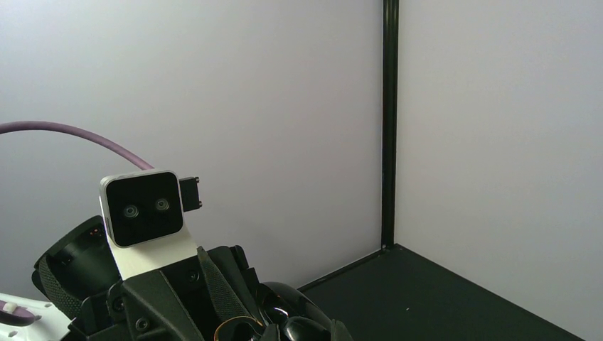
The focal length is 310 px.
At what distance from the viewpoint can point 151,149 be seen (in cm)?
58.5

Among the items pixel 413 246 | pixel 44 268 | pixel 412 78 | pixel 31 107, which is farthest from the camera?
pixel 413 246

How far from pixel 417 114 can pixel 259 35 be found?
45.0cm

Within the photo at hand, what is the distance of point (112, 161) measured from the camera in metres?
0.554

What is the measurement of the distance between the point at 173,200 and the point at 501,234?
732mm

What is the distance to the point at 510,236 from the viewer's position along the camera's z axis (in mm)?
665

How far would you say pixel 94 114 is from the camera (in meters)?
0.525

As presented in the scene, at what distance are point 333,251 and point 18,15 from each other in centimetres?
82.5

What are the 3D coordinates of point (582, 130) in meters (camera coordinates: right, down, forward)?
(0.490, -0.071, 0.525)

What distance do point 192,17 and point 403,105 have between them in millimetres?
569

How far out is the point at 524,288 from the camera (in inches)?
26.11

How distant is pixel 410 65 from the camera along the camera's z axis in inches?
31.49

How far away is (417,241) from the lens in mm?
898

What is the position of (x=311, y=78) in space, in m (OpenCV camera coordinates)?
(0.031, -0.223, 0.737)

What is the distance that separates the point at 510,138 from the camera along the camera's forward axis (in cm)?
62.4

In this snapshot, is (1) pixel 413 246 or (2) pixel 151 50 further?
(1) pixel 413 246

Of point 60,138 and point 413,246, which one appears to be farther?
point 413,246

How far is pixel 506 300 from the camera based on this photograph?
68.6 cm

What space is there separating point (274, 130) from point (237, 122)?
0.092 m

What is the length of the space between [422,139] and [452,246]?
291 millimetres

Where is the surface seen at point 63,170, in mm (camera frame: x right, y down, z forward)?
(-399, -3, 518)

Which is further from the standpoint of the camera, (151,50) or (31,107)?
(151,50)

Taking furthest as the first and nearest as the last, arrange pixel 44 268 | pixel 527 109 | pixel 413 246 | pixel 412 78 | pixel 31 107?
pixel 413 246 > pixel 412 78 > pixel 527 109 > pixel 31 107 > pixel 44 268
